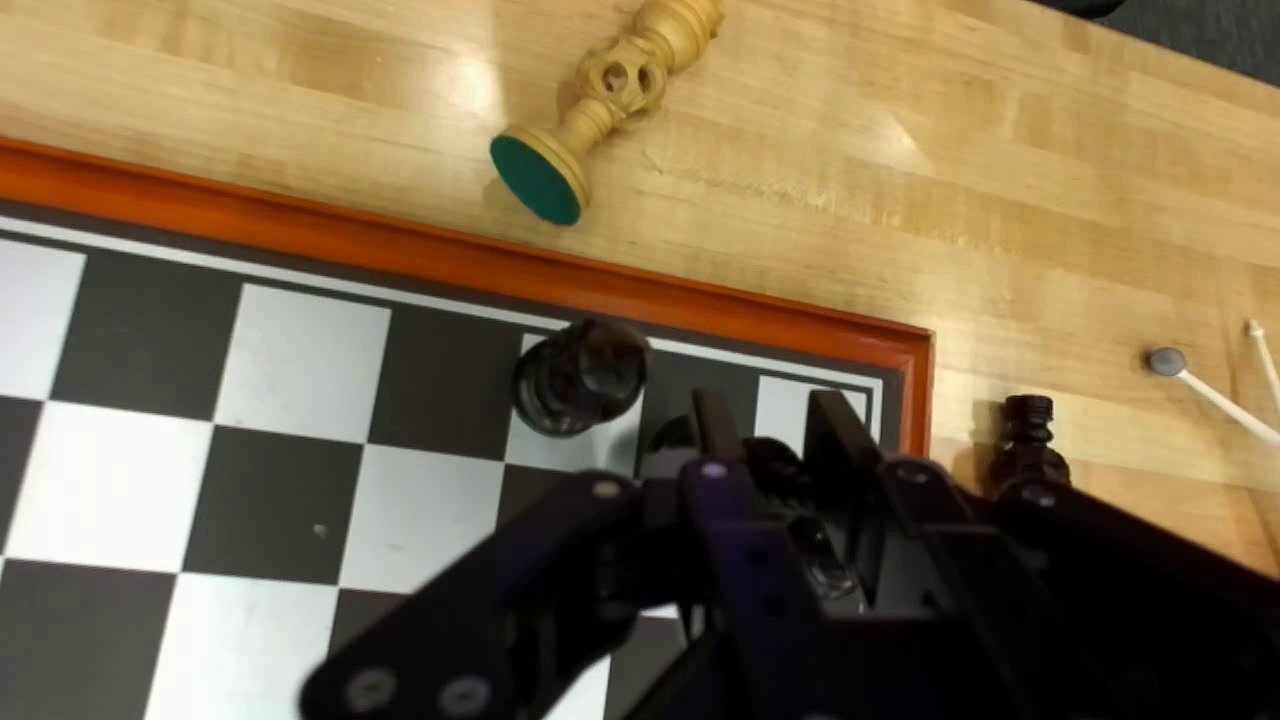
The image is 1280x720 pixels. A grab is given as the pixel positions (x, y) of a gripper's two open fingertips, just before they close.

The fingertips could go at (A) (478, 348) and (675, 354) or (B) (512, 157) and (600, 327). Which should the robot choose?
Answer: A

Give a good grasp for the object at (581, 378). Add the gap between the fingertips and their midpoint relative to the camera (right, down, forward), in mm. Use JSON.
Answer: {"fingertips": [[534, 294], [636, 459]], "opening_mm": 48, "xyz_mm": [-14, 4, 182]}

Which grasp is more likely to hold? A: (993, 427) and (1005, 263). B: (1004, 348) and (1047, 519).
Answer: B

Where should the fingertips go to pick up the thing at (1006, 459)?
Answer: [[965, 427], [1060, 443]]

